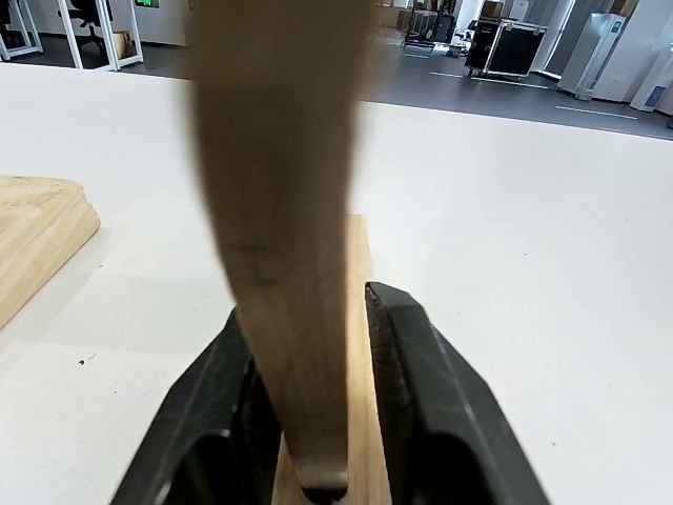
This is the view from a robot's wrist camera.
What's the camera's distance to the short plain wooden bar at pixel (279, 210)?
4.0 cm.
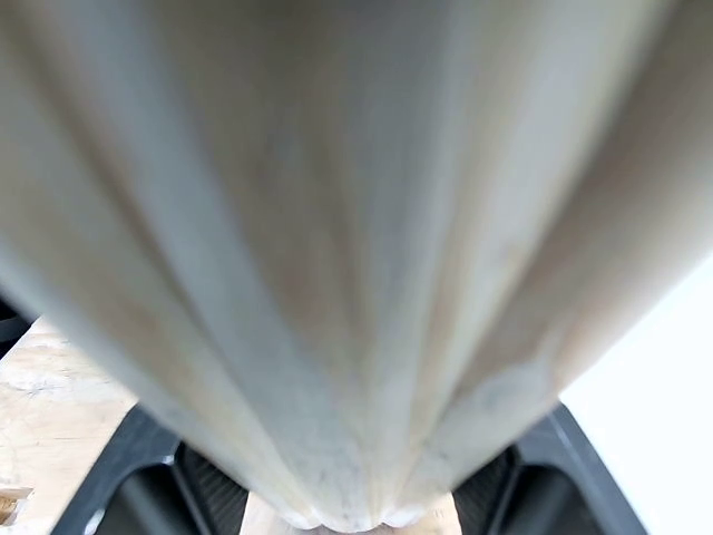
What's the camera's distance to the spot at pixel (133, 113)?
3.9 cm.
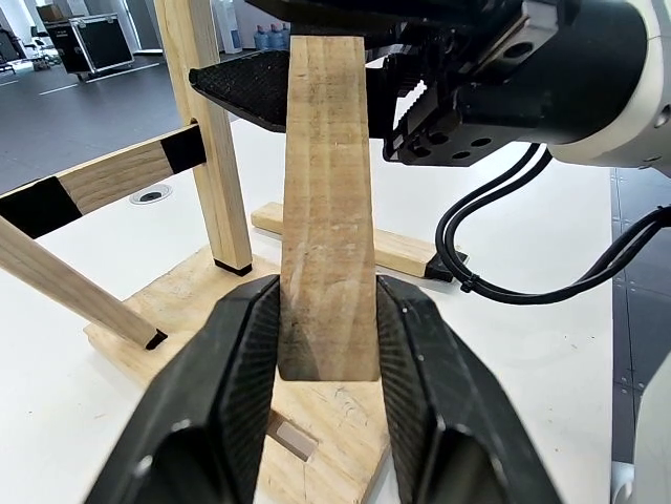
What's the camera's distance to the leg at pixel (326, 210)?
10.4 cm.
